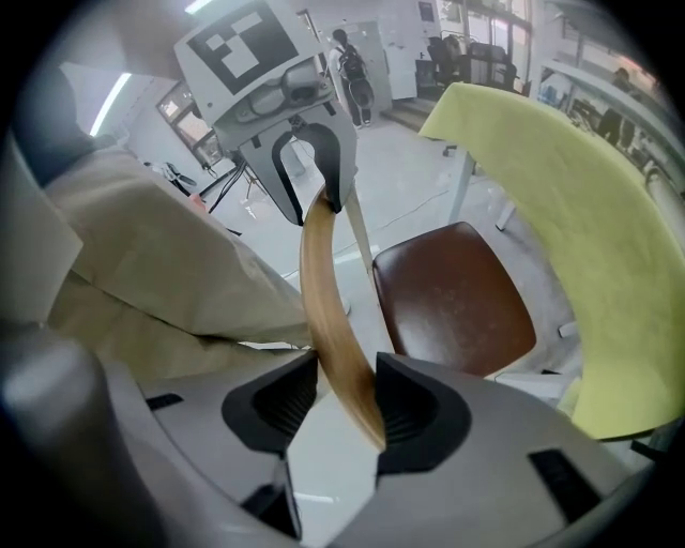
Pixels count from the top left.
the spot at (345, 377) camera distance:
0.10m
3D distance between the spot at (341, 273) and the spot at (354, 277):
0.09m
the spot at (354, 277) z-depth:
1.01m
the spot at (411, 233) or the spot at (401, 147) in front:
The spot at (411, 233)
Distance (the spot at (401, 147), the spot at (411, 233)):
1.38m
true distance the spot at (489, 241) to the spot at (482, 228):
0.11m
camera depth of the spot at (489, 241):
0.83m
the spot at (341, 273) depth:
1.04m
